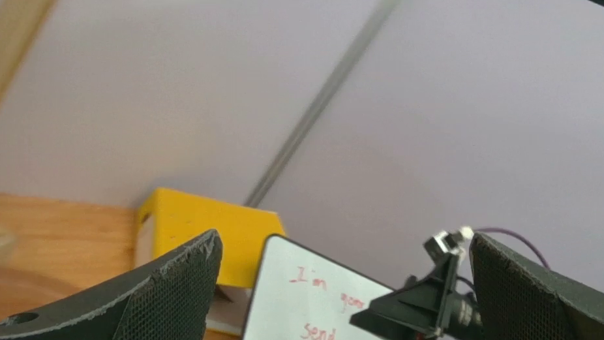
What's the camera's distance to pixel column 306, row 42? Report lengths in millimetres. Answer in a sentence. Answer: The distance from the camera to pixel column 306, row 42 is 1023 millimetres.
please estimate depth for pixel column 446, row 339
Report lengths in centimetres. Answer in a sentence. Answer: Pixel column 446, row 339 is at a depth of 87 centimetres.
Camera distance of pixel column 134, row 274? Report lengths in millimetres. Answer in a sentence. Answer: The depth of pixel column 134, row 274 is 107 millimetres.
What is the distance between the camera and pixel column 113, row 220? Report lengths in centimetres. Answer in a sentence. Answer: The camera is separated from pixel column 113, row 220 by 90 centimetres.
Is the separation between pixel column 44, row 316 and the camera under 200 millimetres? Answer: yes
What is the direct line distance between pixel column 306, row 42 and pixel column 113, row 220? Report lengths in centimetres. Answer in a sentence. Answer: The distance from pixel column 306, row 42 to pixel column 113, row 220 is 58 centimetres.
